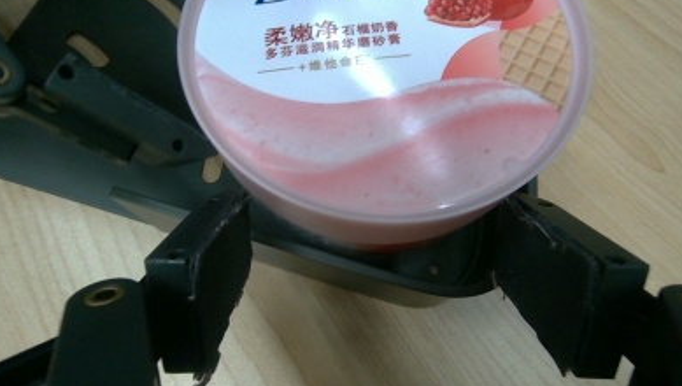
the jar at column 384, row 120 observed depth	8 centimeters
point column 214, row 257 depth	7 centimeters
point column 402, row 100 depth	8 centimeters
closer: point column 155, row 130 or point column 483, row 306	Point column 155, row 130
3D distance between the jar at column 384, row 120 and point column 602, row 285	5 centimeters
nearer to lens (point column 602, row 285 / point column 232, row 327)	Point column 602, row 285
